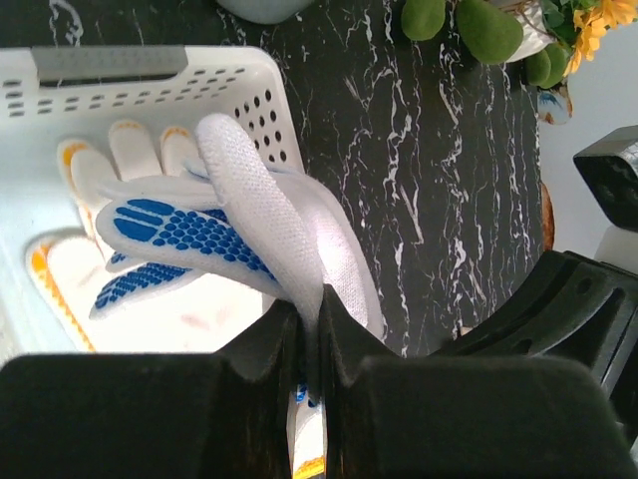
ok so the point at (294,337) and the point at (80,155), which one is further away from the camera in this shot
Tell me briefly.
Looks like the point at (80,155).
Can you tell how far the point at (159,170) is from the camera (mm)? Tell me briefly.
Somewhere near 290 mm.
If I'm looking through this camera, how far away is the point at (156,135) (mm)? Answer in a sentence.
The camera is 299 mm from the point at (156,135).
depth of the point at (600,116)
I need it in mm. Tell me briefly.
Looks like 673 mm.
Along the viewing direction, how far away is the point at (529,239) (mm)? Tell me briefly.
663 mm.
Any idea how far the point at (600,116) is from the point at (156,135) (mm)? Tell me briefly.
Just about 740 mm.
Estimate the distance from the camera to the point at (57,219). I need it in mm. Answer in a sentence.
I'd estimate 264 mm.
